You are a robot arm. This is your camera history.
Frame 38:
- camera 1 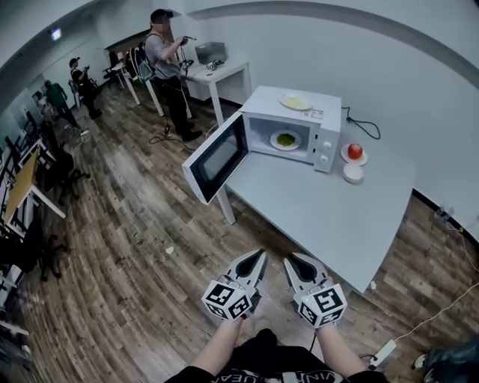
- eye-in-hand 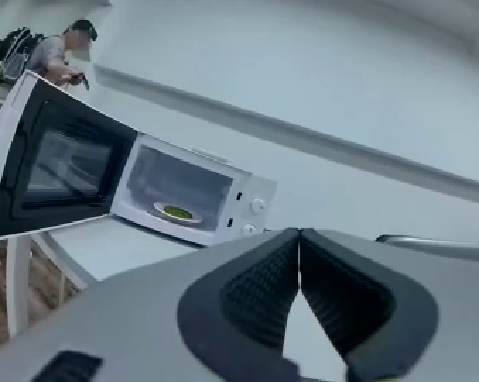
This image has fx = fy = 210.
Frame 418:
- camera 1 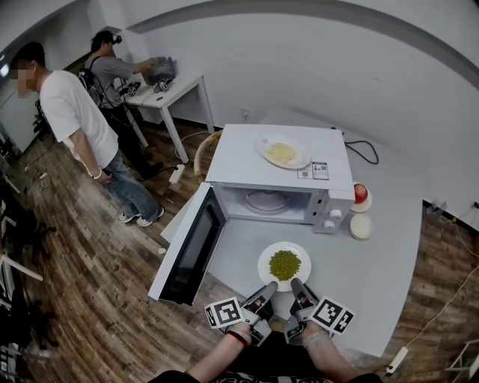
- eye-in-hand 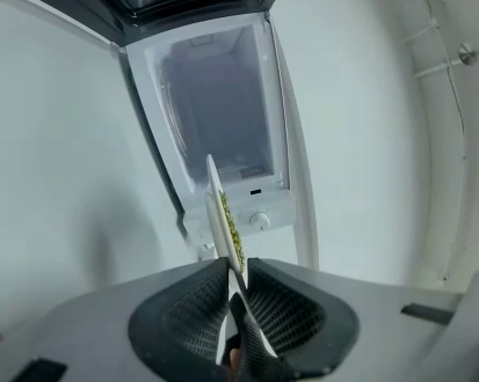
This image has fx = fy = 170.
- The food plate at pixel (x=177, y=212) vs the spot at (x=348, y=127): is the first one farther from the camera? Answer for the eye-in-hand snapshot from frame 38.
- No
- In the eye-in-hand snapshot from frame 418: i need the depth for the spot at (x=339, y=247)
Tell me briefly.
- 5.0 feet or so.
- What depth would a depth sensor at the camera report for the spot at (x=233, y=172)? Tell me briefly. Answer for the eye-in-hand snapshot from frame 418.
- Depth: 1.3 feet.
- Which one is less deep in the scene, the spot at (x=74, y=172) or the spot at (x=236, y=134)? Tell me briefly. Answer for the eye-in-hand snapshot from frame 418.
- The spot at (x=74, y=172) is the nearer one.
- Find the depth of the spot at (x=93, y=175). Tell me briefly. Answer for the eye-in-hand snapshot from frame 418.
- Looks like 0.5 feet.
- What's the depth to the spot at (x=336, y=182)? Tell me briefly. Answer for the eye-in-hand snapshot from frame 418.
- 4.4 feet, roughly.
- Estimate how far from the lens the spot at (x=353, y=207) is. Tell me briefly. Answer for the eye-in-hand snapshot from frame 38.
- Depth: 5.1 feet.
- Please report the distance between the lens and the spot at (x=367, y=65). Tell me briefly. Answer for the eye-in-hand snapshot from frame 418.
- Roughly 3.4 feet.
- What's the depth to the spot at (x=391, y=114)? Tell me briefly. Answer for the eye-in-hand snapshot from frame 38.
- Somewhere near 4.4 feet.
